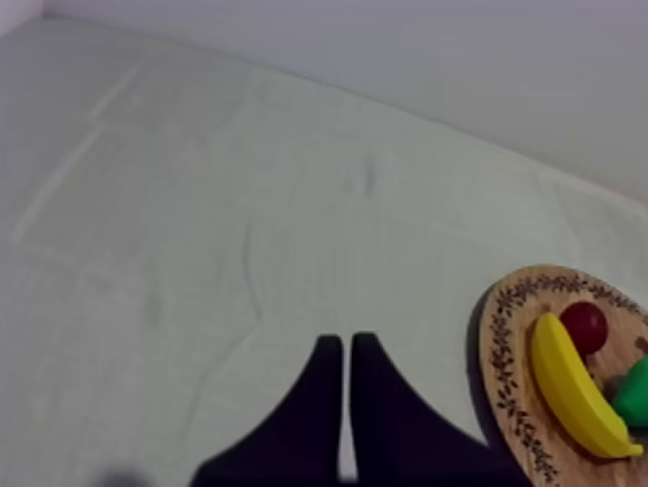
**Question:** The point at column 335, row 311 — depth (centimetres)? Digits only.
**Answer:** 38.4

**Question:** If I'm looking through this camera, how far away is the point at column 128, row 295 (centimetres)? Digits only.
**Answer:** 34.4

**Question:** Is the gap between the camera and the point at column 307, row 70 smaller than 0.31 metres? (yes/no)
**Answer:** No

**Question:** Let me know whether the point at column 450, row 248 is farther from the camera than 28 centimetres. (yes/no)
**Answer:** Yes

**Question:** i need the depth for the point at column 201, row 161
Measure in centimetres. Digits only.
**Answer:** 47.9

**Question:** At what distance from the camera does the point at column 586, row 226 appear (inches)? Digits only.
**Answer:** 23.6

